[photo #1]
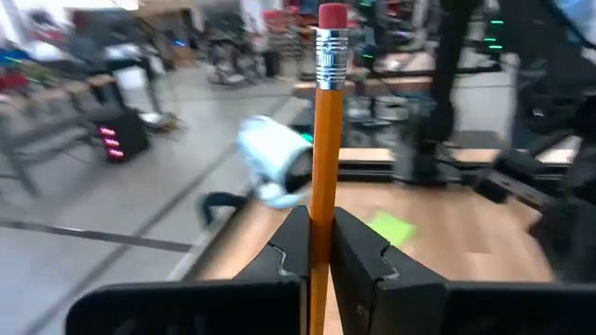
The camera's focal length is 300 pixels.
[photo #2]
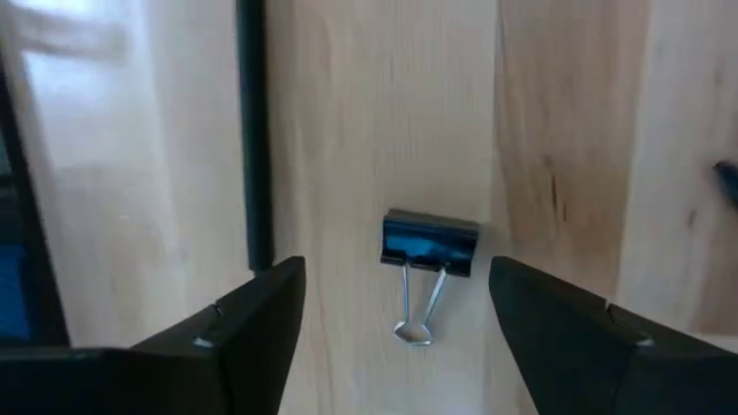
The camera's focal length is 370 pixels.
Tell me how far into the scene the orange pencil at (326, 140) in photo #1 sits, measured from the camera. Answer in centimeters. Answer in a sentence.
That's 8 cm.
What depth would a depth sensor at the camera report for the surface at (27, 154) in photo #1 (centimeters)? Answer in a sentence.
The depth is 312 cm.
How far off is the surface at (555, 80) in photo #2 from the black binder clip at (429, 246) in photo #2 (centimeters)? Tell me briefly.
7 cm
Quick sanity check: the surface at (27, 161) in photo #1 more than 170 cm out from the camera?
Yes.
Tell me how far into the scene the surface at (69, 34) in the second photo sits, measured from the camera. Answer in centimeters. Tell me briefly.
Estimated at 16 cm.
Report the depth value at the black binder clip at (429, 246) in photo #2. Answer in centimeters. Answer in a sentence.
The black binder clip at (429, 246) in photo #2 sits about 14 cm away.
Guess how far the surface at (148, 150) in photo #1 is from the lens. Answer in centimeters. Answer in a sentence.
It's roughly 358 cm from the lens.
